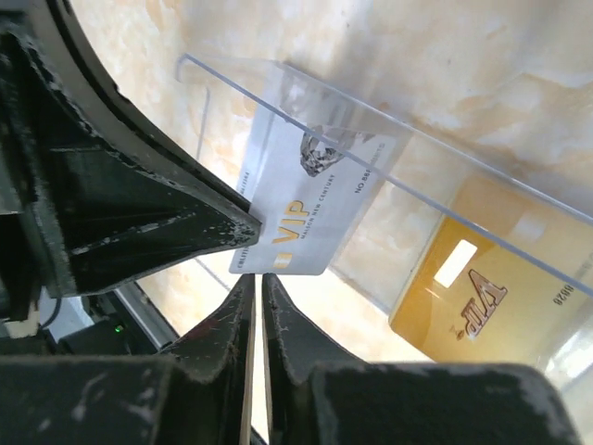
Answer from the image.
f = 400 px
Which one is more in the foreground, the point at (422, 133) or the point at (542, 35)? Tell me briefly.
The point at (542, 35) is closer.
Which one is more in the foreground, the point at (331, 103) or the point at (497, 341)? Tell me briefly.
The point at (497, 341) is closer.
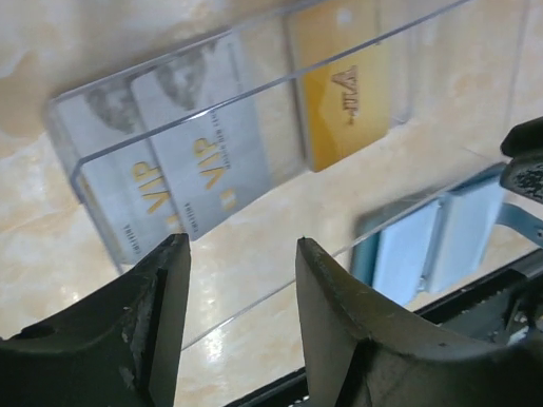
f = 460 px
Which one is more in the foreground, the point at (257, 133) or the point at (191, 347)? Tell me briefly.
The point at (257, 133) is closer.
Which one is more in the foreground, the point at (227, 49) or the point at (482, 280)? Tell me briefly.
The point at (227, 49) is closer.
